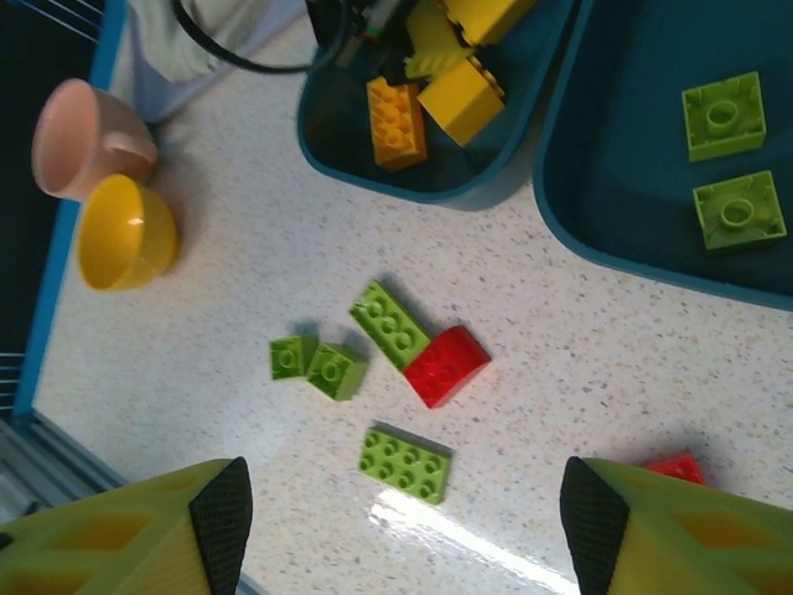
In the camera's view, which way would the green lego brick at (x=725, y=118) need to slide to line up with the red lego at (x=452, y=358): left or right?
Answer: Left
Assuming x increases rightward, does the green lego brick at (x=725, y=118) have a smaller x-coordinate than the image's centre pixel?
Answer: No
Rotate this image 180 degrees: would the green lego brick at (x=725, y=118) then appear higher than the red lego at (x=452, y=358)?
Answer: No
